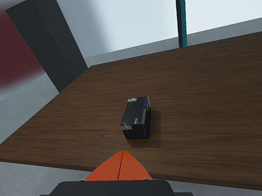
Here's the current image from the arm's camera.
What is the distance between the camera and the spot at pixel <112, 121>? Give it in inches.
21.9 in
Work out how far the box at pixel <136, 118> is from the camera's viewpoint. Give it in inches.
16.6 in
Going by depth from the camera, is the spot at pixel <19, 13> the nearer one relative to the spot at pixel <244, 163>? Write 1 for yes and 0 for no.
0
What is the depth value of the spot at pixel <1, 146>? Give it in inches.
24.4 in
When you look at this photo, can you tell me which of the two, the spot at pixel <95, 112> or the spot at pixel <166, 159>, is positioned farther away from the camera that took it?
The spot at pixel <95, 112>
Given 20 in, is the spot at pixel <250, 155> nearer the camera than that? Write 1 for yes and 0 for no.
1
